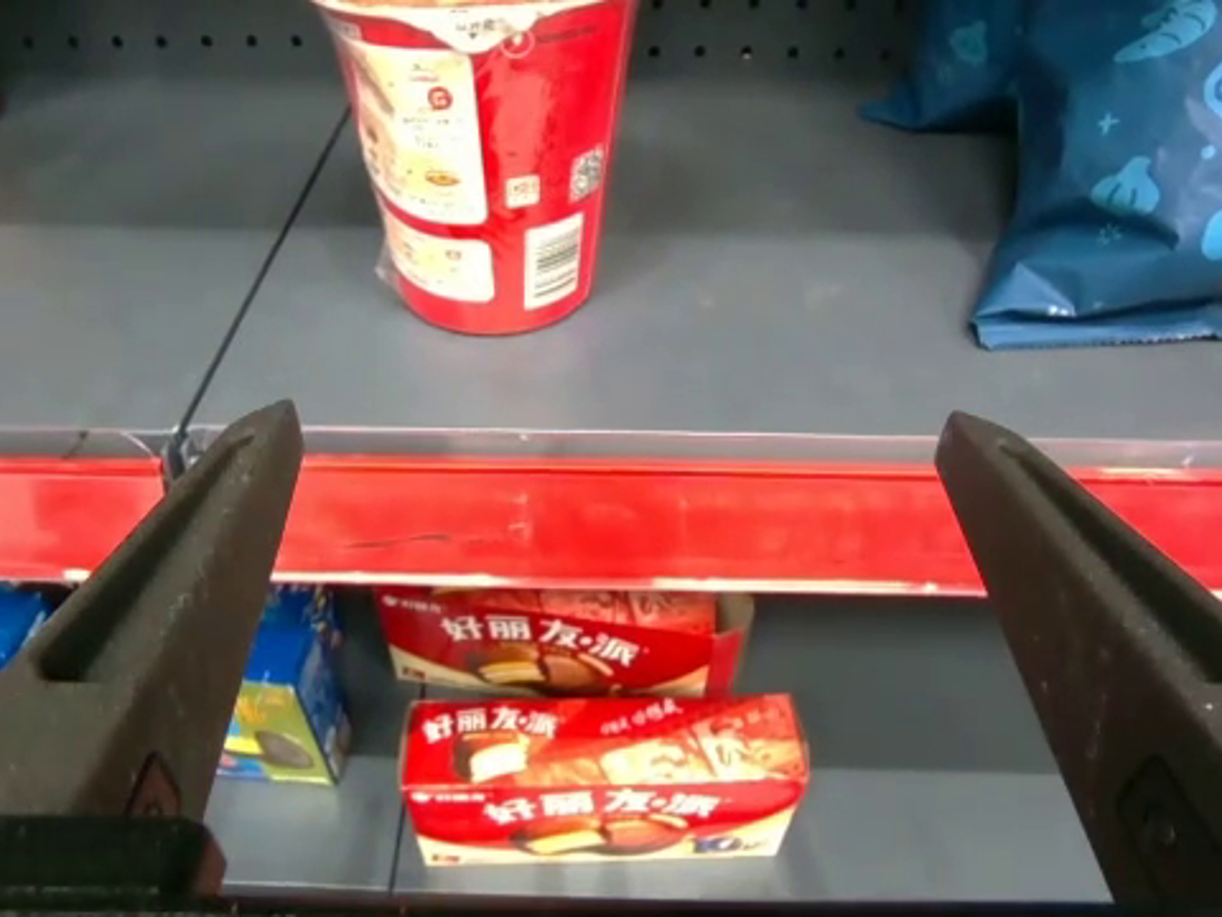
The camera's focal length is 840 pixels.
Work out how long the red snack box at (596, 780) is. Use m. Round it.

0.23 m.

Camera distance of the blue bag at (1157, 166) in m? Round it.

0.24 m.

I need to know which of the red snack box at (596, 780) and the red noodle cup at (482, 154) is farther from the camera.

The red snack box.

